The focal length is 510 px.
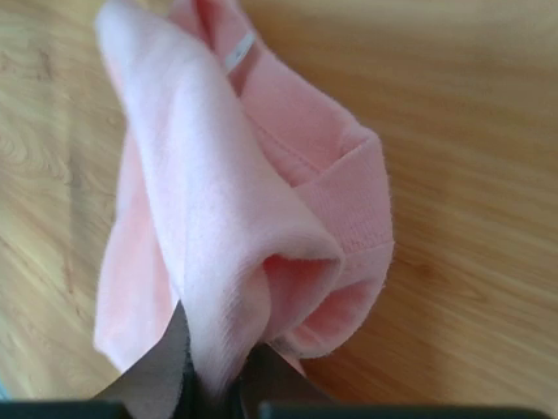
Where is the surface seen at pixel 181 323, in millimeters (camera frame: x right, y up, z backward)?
(-22, -26, -112)

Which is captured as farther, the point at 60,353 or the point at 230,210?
the point at 60,353

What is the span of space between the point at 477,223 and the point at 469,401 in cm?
6.9

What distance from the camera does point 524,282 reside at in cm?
17.8

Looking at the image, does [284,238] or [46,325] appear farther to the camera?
[46,325]

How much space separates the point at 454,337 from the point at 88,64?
0.941ft

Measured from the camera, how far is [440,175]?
19.1cm

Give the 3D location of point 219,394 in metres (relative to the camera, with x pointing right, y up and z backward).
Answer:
(-0.010, -0.031, -0.083)

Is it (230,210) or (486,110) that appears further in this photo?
(486,110)

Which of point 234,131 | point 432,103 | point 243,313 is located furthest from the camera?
point 432,103

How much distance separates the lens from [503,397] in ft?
0.620

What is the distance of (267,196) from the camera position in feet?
0.367

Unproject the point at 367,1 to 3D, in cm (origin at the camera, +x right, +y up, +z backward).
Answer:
(3.2, 7.7, -19.8)

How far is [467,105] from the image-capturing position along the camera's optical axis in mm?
181

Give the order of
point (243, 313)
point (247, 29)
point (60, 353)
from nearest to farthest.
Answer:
point (243, 313), point (247, 29), point (60, 353)

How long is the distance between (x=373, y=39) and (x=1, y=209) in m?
0.466

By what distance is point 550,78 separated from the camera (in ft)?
0.536

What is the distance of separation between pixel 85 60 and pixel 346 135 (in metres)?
0.242

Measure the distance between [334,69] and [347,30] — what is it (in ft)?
0.051

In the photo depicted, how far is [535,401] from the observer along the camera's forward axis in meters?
0.182

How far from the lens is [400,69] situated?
0.637 ft

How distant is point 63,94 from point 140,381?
0.346m

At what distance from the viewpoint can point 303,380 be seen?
3.32 inches
